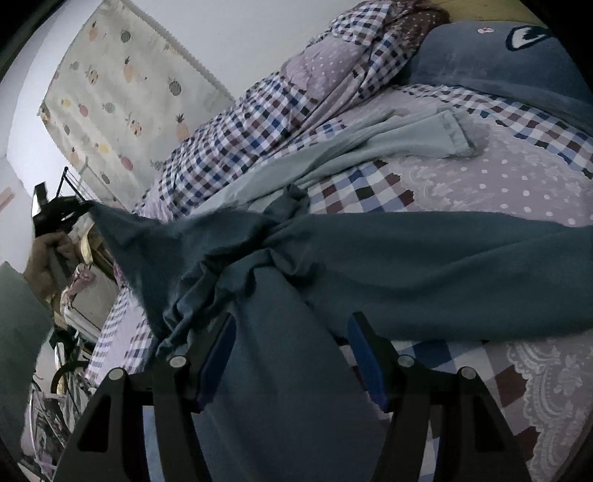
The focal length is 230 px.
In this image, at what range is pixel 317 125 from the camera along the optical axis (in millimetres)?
621

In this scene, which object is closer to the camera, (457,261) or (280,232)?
(457,261)

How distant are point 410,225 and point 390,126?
9.21 inches

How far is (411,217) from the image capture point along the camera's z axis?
20.0 cm

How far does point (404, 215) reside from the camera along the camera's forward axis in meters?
0.206

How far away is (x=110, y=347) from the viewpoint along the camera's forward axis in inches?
22.06

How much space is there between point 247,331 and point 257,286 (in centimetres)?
5.6

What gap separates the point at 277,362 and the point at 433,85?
2.579 ft

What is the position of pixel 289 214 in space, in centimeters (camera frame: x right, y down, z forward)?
(-0.4, -6.2, 33.6)

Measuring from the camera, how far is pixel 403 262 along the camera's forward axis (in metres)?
0.182

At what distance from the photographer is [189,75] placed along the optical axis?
0.818 meters

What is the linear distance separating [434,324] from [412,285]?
0.137 feet

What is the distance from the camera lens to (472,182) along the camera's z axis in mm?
196

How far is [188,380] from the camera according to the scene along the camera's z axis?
6.7 centimetres

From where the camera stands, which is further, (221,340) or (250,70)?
(250,70)

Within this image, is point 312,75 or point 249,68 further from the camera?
point 249,68

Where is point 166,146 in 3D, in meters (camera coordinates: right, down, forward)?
(-0.733, -0.635, 1.064)

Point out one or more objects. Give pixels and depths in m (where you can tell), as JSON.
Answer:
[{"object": "blue pillow", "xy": [499, 63]}, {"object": "dark teal garment", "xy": [407, 267], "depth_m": 0.178}, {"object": "light blue garment", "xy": [371, 148], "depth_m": 0.336}]
